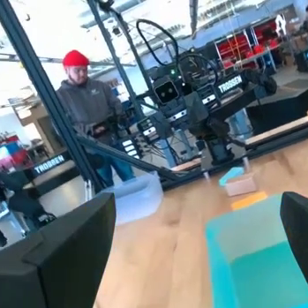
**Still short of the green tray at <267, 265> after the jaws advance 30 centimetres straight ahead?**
no

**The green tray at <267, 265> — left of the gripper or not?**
no

